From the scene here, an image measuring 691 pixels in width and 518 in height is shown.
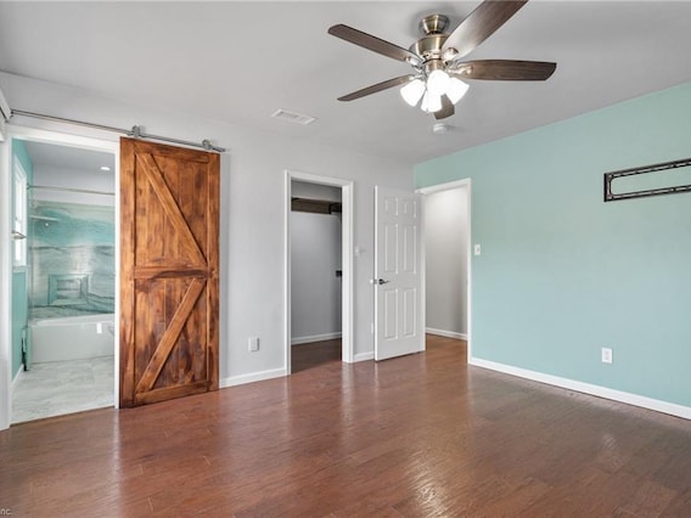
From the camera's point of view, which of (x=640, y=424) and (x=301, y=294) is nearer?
(x=640, y=424)

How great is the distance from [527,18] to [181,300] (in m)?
3.27

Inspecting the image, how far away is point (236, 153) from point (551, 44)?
9.12 ft

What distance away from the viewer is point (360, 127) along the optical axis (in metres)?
3.85

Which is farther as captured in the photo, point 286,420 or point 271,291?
point 271,291

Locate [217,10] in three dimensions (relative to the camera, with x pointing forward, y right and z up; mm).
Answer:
(2092, -678, 1319)

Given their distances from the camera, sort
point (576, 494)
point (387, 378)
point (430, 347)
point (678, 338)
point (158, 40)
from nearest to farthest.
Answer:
point (576, 494), point (158, 40), point (678, 338), point (387, 378), point (430, 347)

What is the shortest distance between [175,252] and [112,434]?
4.80ft

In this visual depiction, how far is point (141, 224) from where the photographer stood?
10.9 ft

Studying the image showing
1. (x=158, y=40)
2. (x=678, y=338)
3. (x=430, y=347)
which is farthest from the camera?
(x=430, y=347)

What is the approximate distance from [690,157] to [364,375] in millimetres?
3378

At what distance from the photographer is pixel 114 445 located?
2.57 meters

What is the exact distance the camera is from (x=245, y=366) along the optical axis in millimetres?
3865

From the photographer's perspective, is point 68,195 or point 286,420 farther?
point 68,195

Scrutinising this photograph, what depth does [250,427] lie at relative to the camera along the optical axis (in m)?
2.83

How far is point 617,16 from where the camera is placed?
6.79 feet

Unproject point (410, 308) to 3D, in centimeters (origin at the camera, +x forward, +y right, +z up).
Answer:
(502, 85, -64)

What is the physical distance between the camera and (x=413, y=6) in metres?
2.01

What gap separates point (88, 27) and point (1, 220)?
1500 mm

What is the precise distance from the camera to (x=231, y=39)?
236 cm

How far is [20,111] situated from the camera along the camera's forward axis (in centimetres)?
287

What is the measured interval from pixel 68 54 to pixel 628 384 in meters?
4.82

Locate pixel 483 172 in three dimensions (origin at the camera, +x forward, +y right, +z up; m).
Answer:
(4.38, 1.58, 0.99)
